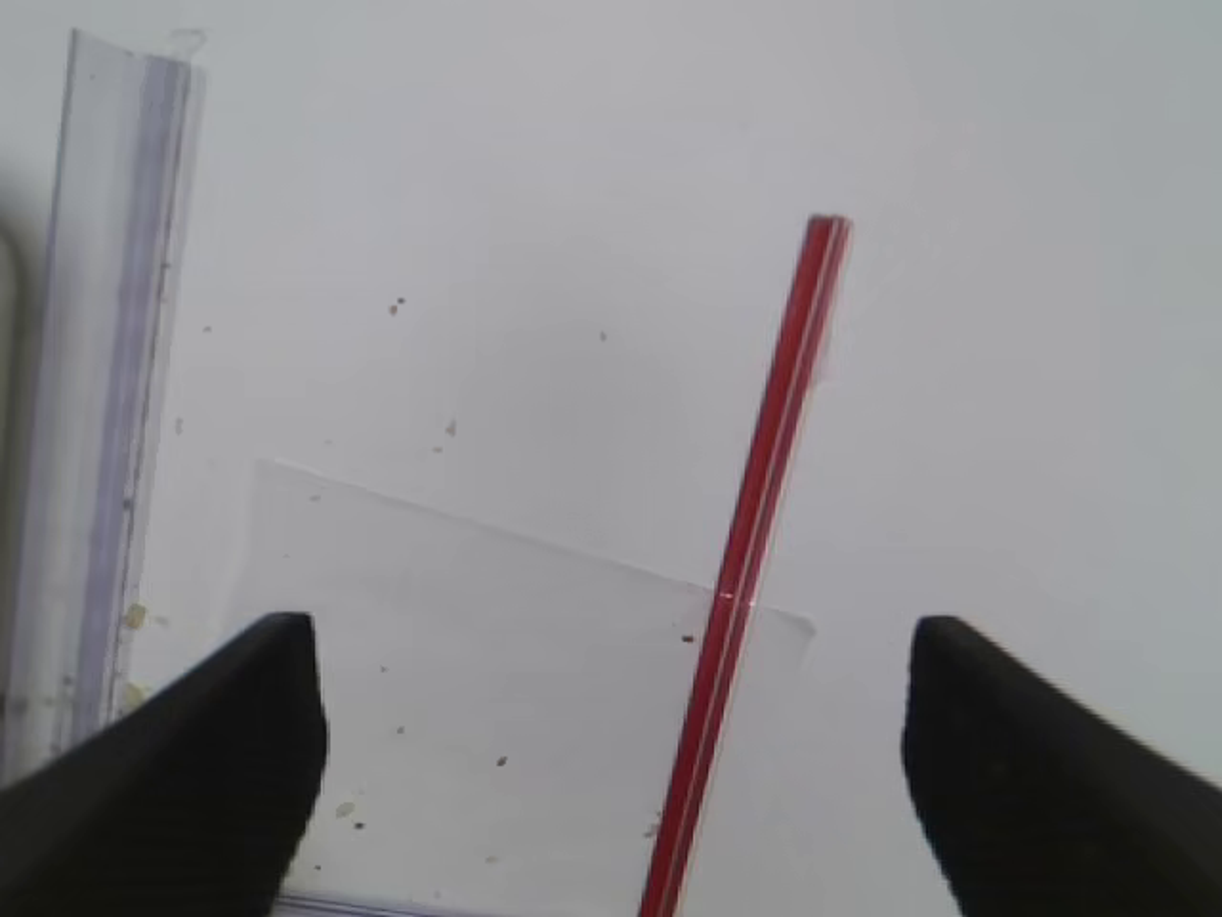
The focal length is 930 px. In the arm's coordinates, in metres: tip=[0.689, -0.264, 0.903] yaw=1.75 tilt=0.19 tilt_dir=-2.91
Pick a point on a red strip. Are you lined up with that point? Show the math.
Red strip: at (808, 310)
Spot straight below the gripper: (615, 463)
Offset right in the picture ≈ 0.050 m
Offset up in the picture ≈ 0.041 m
Picture right, in the arm's axes = (cos(yaw), sin(yaw)) = (cos(1.75), sin(1.75)) = (-0.178, 0.984)
Picture up, in the arm's axes = (-sin(yaw), cos(yaw)) = (-0.984, -0.178)
Move = offset right × picture right + offset up × picture up = 0.050 × (-0.178, 0.984) + 0.041 × (-0.984, -0.178) = (-0.049, 0.042) m
Target = tip + move = (0.689, -0.264) + (-0.049, 0.042) = (0.640, -0.222) m
Distance to move = √((-0.049)² + 0.042²) = 0.065 m
Lined up (within 0.02 m)? 0.065 ≥ 0.02, so no
